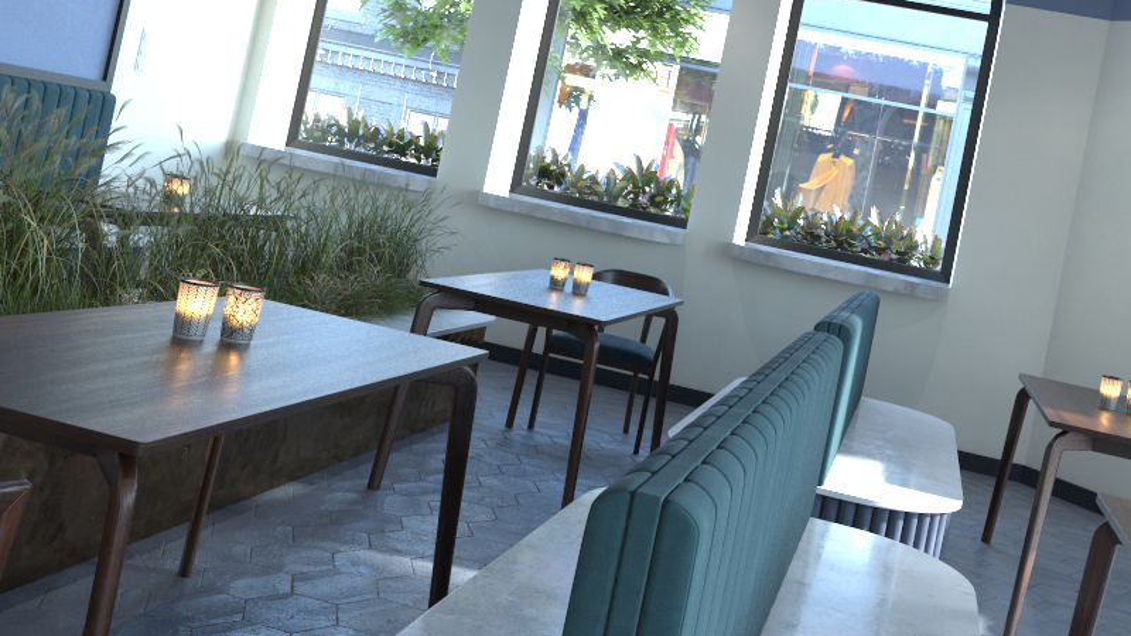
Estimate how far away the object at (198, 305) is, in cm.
263.0
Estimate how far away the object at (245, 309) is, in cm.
269.0
